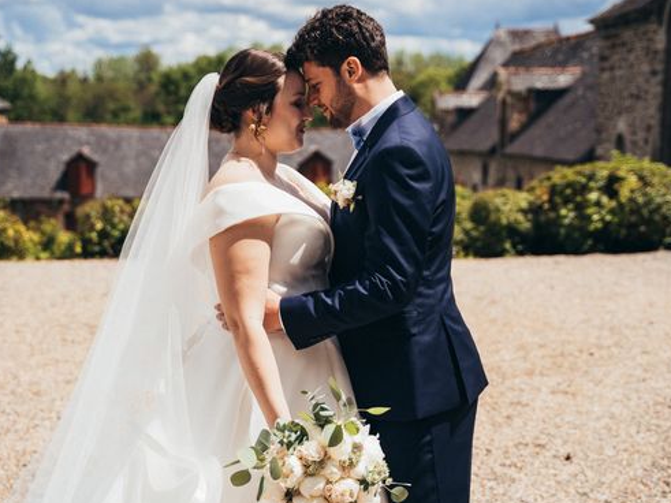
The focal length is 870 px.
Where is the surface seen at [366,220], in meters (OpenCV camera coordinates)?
(0.10, -0.10, 2.76)

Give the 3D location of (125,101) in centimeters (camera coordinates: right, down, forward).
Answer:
(-1894, -1347, 7754)

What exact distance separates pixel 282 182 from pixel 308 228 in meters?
0.31

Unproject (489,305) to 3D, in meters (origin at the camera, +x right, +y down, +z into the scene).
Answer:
(1.87, 0.65, 10.54)

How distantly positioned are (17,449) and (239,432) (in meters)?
3.59

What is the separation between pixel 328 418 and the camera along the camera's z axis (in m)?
2.47

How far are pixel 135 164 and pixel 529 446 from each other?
37789 millimetres

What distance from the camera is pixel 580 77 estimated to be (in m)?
27.3

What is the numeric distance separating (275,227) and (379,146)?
1.40 feet

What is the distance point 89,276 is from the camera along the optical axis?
43.1ft

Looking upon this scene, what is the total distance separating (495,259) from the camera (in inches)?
563

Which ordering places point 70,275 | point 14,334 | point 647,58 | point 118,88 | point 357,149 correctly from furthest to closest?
1. point 118,88
2. point 647,58
3. point 70,275
4. point 14,334
5. point 357,149

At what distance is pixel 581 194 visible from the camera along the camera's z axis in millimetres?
14472

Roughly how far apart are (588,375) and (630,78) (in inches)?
613

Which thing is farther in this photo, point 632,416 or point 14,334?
point 14,334

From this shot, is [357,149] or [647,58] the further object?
[647,58]

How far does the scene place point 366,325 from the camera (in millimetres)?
2826

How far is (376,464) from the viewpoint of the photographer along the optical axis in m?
2.45

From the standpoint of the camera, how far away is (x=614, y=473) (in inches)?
214

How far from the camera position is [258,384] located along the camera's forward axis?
2693mm

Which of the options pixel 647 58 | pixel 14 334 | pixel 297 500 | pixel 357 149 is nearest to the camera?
pixel 297 500

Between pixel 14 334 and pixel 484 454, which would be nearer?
pixel 484 454

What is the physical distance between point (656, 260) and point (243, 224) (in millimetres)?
11805
